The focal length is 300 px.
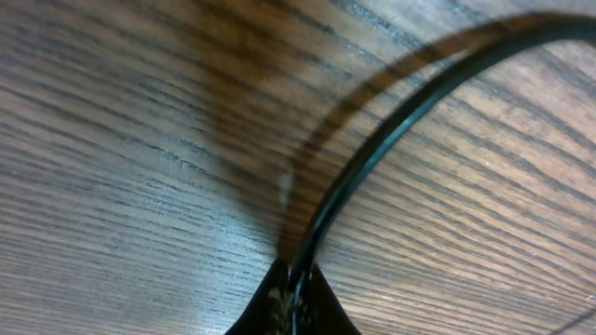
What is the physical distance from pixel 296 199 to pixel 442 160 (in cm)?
4.0

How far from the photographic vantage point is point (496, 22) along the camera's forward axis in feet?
0.20

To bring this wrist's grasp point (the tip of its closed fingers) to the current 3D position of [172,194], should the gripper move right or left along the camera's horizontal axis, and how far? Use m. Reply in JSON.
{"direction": "left", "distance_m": 0.033}

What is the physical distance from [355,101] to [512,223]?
0.219 ft

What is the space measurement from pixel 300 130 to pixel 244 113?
0.01 m

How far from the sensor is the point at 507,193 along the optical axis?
86mm

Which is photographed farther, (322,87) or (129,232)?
(129,232)

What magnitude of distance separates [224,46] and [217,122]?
0.056ft

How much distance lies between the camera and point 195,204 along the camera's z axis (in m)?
0.08

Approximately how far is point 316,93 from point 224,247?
55 millimetres

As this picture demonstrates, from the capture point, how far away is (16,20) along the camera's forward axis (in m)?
0.06

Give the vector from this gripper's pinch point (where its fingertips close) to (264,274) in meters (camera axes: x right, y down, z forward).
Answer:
(-0.011, 0.001, 0.004)

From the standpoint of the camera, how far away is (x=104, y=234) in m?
0.09

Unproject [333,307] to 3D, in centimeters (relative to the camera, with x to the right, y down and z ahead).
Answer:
(0.7, 3.0, 6.4)

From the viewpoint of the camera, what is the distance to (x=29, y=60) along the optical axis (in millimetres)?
62

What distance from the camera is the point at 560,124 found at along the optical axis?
0.245ft

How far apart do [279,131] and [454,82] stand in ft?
0.13

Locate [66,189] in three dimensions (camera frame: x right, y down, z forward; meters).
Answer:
(-0.061, 0.006, 0.079)

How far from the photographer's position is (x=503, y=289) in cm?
11.1

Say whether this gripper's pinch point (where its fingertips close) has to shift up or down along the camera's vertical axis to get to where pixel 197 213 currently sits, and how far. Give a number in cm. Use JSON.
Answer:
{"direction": "up", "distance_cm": 2.1}

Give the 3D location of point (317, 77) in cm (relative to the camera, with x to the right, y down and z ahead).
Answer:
(0.4, -2.0, 6.6)

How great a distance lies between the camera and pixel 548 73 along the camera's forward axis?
0.07 m

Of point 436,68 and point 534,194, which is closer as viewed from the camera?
point 436,68

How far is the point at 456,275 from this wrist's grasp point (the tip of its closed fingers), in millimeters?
57
